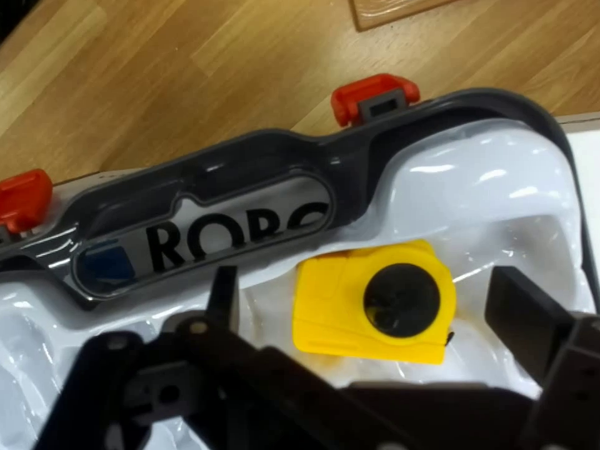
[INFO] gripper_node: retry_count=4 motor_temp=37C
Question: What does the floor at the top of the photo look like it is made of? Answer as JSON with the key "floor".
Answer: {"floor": "wood"}

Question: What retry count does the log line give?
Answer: 4 retries

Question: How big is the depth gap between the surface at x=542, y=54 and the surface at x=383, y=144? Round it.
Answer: 14 cm

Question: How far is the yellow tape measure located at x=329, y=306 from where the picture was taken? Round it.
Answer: 19 cm

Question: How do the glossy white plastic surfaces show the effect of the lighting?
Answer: They show bright, shiny reflections from the light.

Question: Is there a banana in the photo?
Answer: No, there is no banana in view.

